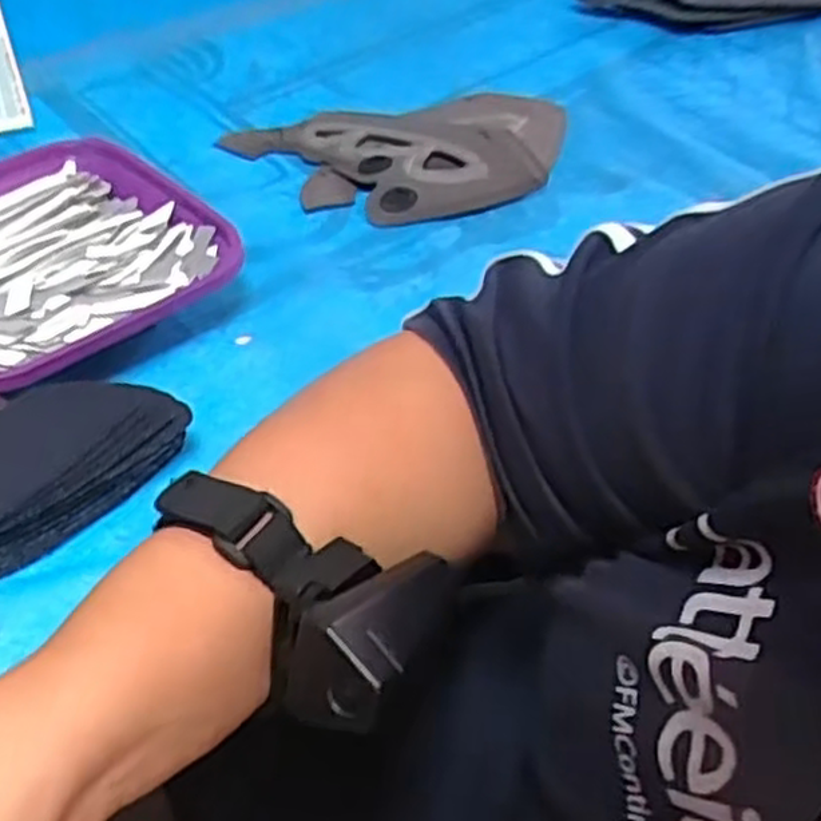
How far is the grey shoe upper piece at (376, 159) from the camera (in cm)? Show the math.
Edge pixels: (224, 150), (563, 108)
True size: about 23.5 cm
Apparent size = sqrt((563 - 224)^2 + (150 - 108)^2) = 342 px
Focal length: about 930 px
Depth = focal length * true size / apparent size = 930 * 23.5 / 342 = 63.9 cm
